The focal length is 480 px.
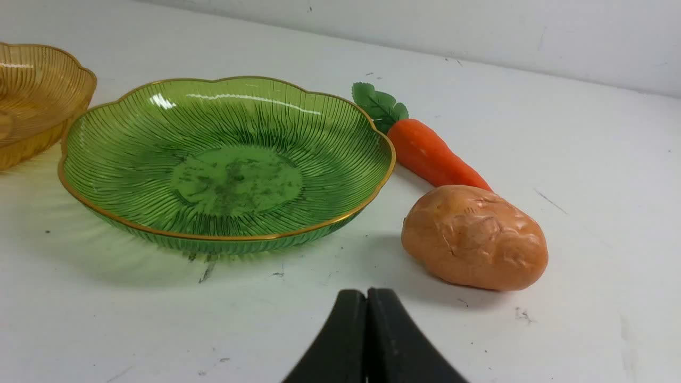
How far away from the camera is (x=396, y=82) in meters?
0.637

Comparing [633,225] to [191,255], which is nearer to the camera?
[191,255]

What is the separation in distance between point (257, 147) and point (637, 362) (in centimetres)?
34.1

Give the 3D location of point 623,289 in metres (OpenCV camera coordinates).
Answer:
(0.200, 0.066, 0.356)

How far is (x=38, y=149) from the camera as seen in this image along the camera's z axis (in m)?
0.381

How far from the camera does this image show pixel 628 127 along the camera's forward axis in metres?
0.602

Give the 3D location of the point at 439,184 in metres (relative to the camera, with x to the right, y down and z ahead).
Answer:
(0.078, -0.014, 0.425)

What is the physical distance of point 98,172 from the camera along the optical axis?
0.360m

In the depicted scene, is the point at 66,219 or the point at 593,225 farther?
the point at 593,225

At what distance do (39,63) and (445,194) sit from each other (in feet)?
1.384

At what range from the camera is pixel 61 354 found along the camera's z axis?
258 mm

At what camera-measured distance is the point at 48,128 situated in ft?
1.237

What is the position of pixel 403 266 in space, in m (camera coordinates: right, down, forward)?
(0.038, 0.048, 0.346)

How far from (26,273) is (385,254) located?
0.234 metres

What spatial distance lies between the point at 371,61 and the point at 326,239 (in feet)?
1.327

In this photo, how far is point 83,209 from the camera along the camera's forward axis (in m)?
0.355

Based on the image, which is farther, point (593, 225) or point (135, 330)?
point (593, 225)

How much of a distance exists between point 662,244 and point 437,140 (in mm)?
209

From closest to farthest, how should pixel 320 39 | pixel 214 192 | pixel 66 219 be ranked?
pixel 66 219 < pixel 214 192 < pixel 320 39

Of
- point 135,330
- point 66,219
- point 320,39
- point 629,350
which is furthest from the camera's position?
point 320,39

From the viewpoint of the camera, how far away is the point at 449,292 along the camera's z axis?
331 mm

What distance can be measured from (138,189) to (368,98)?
9.05 inches

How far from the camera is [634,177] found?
49.8cm
